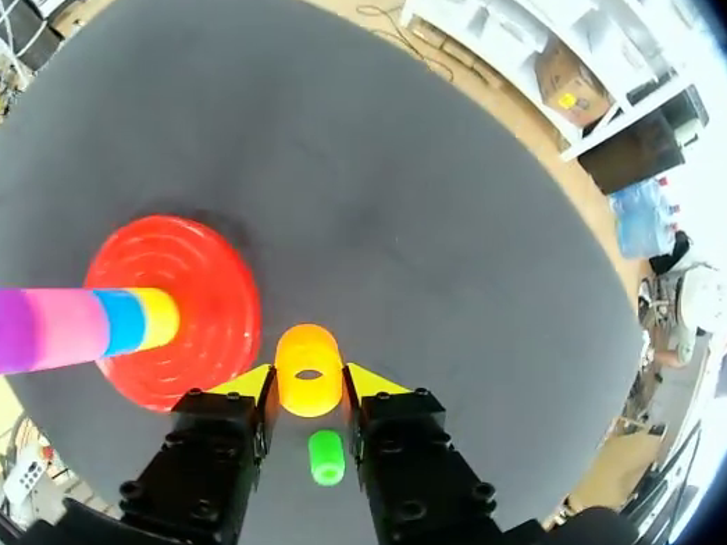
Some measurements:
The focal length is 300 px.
Operator: Which lies at a shorter distance from the camera: point (139, 396) or point (467, 46)?
Robot: point (139, 396)
Operator: How far back from the lens is point (357, 394) in centimetres?
Robot: roughly 9.4 centimetres
Operator: At what distance from the camera does point (132, 442) appear in centimetres?
Robot: roughly 19.5 centimetres
Operator: Less than 10 centimetres between the lens and point (369, 93)?
Robot: no
Operator: Where along the depth axis is point (328, 111), counting from the camera in centimetres?
Robot: roughly 25.3 centimetres
Operator: Let me know whether point (451, 355) is farther from the camera than 48 centimetres.
Robot: no
